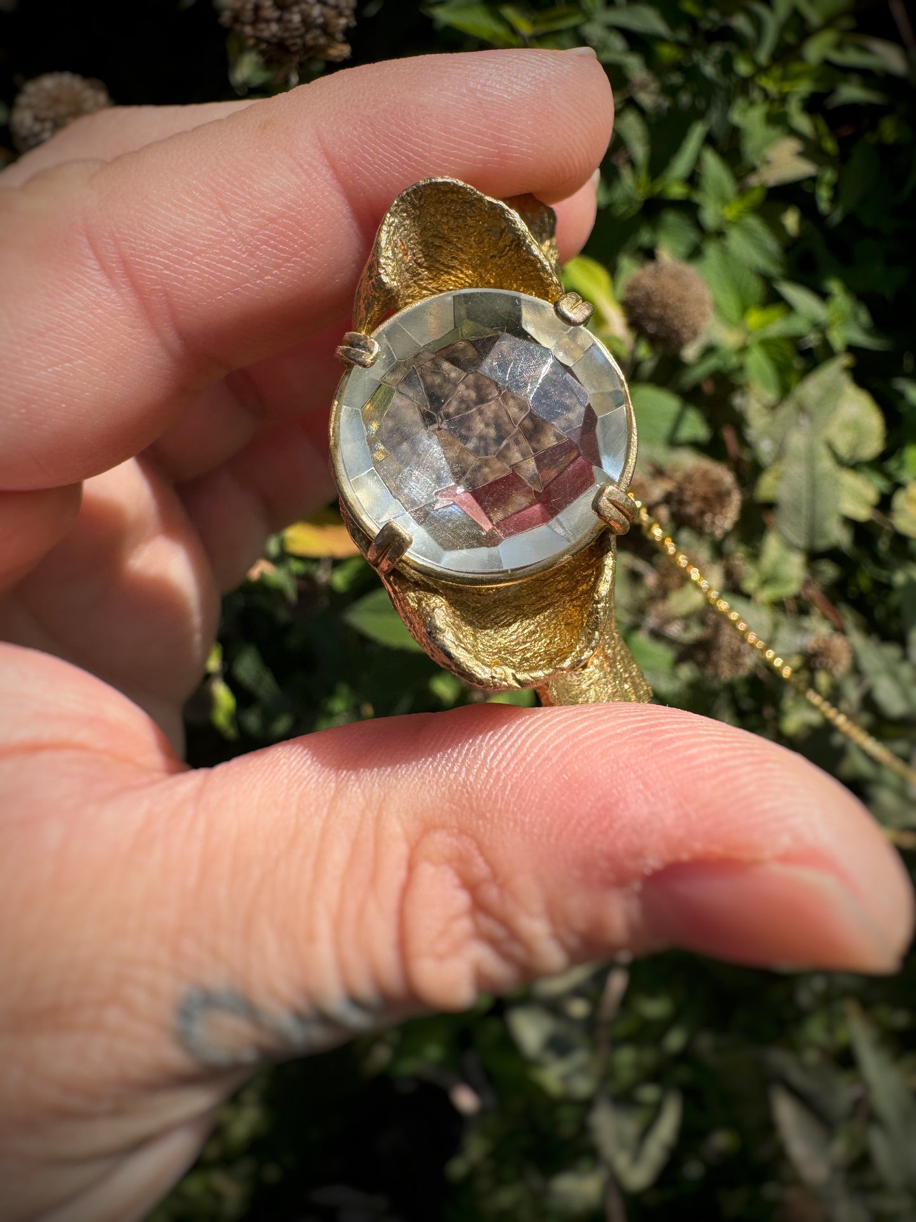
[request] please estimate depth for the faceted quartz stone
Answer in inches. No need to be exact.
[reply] 3 in.
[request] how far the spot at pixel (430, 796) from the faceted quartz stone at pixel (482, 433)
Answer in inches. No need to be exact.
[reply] 1 in.
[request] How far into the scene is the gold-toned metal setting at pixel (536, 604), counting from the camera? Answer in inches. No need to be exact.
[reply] 3 in.
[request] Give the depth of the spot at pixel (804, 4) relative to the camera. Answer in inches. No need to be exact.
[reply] 5 in.
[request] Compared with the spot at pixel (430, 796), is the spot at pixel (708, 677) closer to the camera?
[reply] No.
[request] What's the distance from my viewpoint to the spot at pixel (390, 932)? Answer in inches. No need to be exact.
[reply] 3 in.
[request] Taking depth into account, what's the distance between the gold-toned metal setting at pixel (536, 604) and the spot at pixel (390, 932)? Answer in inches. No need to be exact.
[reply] 1 in.
